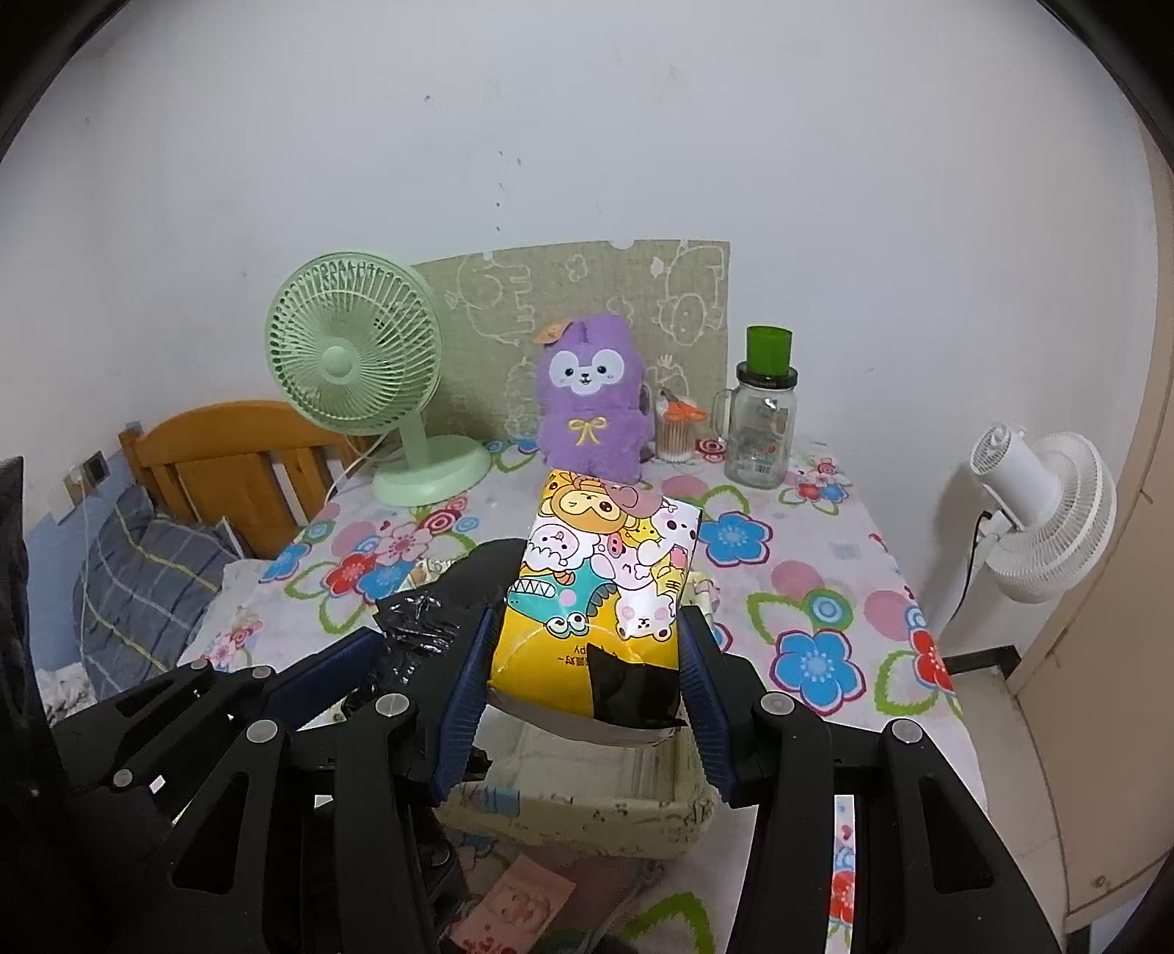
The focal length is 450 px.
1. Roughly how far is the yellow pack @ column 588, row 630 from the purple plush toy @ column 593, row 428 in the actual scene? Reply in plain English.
distance from the yellow pack @ column 588, row 630 to the purple plush toy @ column 593, row 428 is roughly 0.43 metres
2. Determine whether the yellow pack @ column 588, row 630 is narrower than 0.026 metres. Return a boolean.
False
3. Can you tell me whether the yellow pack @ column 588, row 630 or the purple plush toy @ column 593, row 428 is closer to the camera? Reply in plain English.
Looking at the yellow pack @ column 588, row 630 and the purple plush toy @ column 593, row 428, the camera sits closer to the yellow pack.
